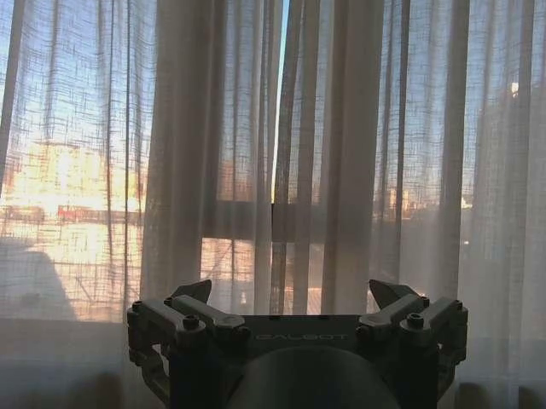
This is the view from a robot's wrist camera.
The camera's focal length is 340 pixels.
Question: So how far is the spot at (451, 211) from the spot at (229, 176) in cm? Round it. Reply in plain English.
Answer: The real-world distance between the spot at (451, 211) and the spot at (229, 176) is approximately 116 cm.

Question: I'd like the distance from the camera to the spot at (523, 331). Report lengths in cm. Round it. Reply in plain English.
Answer: The distance from the camera to the spot at (523, 331) is 159 cm.

Question: What is the distance between the spot at (449, 290) and the spot at (196, 39), measured point to point in cm? Round it. Reply in plain English.
Answer: The estimated distance from the spot at (196, 39) to the spot at (449, 290) is 186 cm.

Question: Estimate the distance between the camera and the spot at (532, 307). Report lengths in cm. Round it. Reply in plain English.
Answer: The spot at (532, 307) appears at a camera distance of 159 cm.

Question: Based on this photo, what's the distance between the spot at (523, 331) and the spot at (472, 190) in cm? Round it. Reply in plain English.
Answer: The 3D distance between the spot at (523, 331) and the spot at (472, 190) comes to 71 cm.

Question: Could you estimate how far the spot at (196, 39) is from the camera in cm? Round it. Reply in plain English.
Answer: The depth at the spot at (196, 39) is 180 cm.

Question: Looking at this photo, what's the depth of the spot at (472, 190) in cm? Round it. Reply in plain English.
Answer: Along the camera's viewing axis, the spot at (472, 190) is 171 cm out.

Question: How much distance separates the camera from the spot at (451, 211) in cm? Round it. Reply in plain English.
Answer: The spot at (451, 211) sits 171 cm from the camera.

